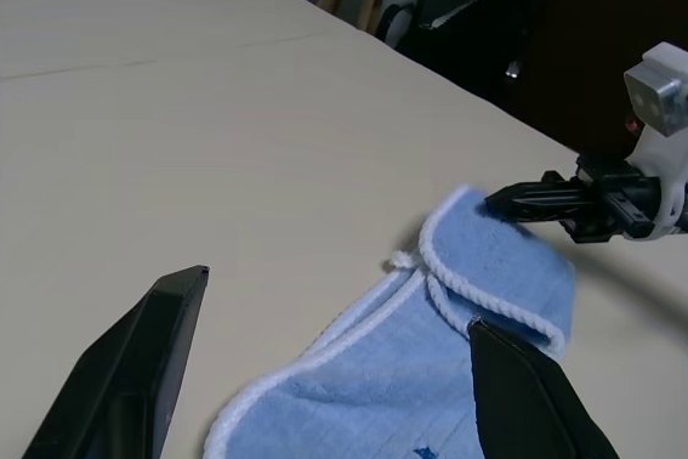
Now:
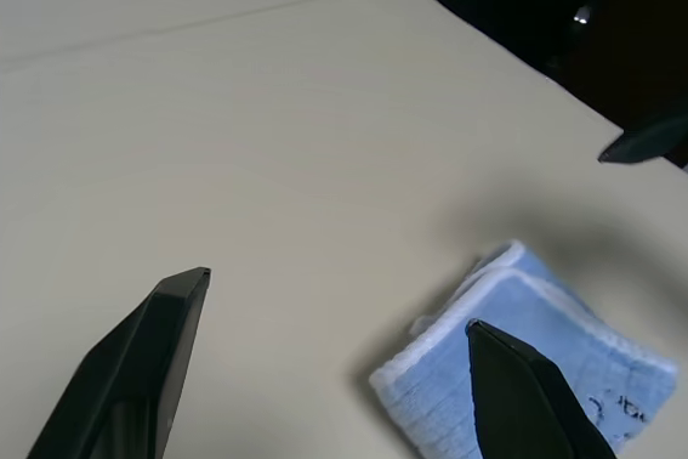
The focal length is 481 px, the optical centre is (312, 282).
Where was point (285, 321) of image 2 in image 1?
[292, 233]
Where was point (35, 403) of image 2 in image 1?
[93, 269]
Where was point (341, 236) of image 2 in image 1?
[335, 182]
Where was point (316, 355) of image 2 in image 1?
[319, 256]
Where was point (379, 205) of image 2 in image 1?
[365, 165]
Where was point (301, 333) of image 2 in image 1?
[306, 242]
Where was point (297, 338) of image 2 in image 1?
[303, 245]
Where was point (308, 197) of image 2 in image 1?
[306, 155]
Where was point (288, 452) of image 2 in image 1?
[300, 317]
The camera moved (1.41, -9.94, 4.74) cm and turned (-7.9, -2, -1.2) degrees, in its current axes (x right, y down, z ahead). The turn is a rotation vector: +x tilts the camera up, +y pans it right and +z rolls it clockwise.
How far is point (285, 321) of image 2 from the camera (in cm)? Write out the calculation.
In image 1: (292, 233)
Lens distortion: small
Corrected for the turn = (292, 233) rotated by (7.9, 2, 1.2) degrees = (310, 164)
Shift in y = 164 - 321 = -157 px
Pixels from centre = 164 - 282 = -118 px
Depth = (focal length * move down - pixels from centre * move ahead) / shift = (481 * (-9.94) - (-118) * 4.74) / (-157) = (-4781.14 - (-559.32)) / (-157) = -4221.82 / (-157) = 26.9 cm
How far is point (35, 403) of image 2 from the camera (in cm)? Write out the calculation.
In image 1: (93, 269)
Lens distortion: small
Corrected for the turn = (93, 269) rotated by (7.9, 2, 1.2) degrees = (111, 198)
Shift in y = 198 - 403 = -205 px
Pixels from centre = 198 - 282 = -84 px
Depth = (focal length * move down - pixels from centre * move ahead) / shift = (481 * (-9.94) - (-84) * 4.74) / (-205) = (-4781.14 - (-398.16)) / (-205) = -4382.98 / (-205) = 21.4 cm
